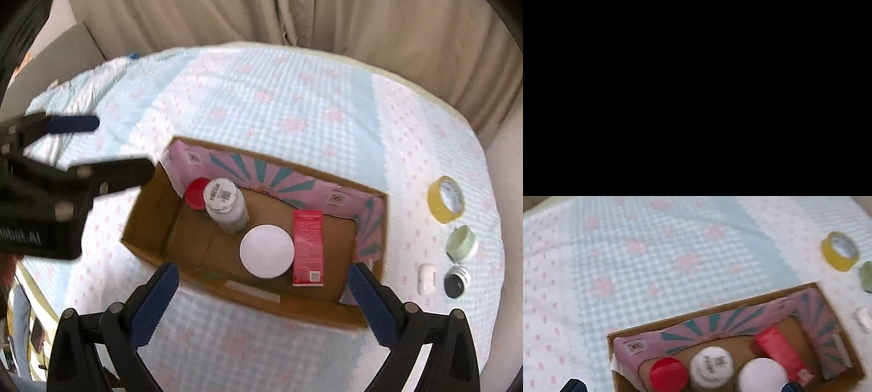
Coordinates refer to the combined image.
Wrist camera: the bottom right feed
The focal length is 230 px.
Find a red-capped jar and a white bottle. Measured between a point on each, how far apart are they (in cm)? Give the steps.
Red-capped jar: pixel (669, 375), depth ≈ 29.7 cm
White bottle: pixel (710, 366), depth ≈ 24.7 cm
Difference in the image plane ≈ 5.4 cm
Depth difference = 29.7 − 24.7 = 5.0 cm
Straight-line distance = √(difference in the image plane² + depth difference²) = √(5.4² + 5.0²) = 7.4 cm
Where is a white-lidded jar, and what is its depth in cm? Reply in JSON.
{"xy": [763, 382], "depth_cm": 28.4}
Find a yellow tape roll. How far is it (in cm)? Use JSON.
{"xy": [839, 251], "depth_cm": 43.5}
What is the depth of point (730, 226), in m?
0.477
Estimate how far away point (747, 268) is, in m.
0.423
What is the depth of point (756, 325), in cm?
33.5
